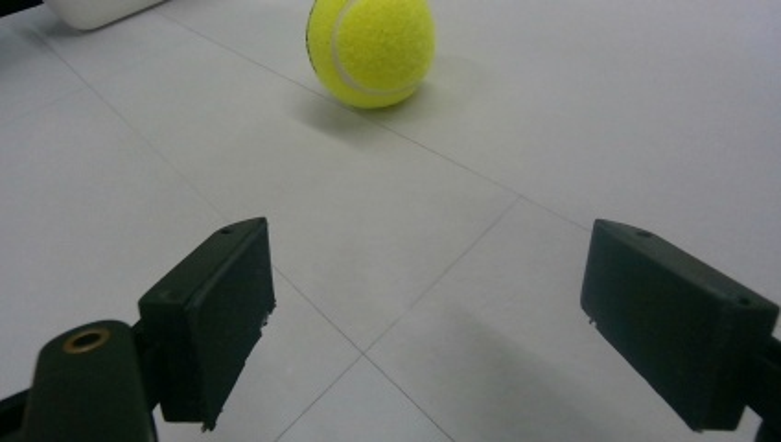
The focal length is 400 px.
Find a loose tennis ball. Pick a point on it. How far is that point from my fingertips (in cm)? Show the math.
Where the fingertips would meet: at (421, 244), depth ~ 11.2 cm
Loose tennis ball: at (369, 50), depth ~ 18.2 cm
Ahead = object depth - fingertip depth = 18.2 - 11.2 = 7.0 cm
Right of the fingertips ~ -1.8 cm
Down from the fingertips ~ -8.4 cm
Total distance = sqrt(ahead**2 + right**2 + down**2) = sqrt(7.0**2 + (-1.8)**2 + (-8.4)**2) = 11.1 cm
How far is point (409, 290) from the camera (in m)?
0.148
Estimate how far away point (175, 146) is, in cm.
22.8
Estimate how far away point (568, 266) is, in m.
0.146
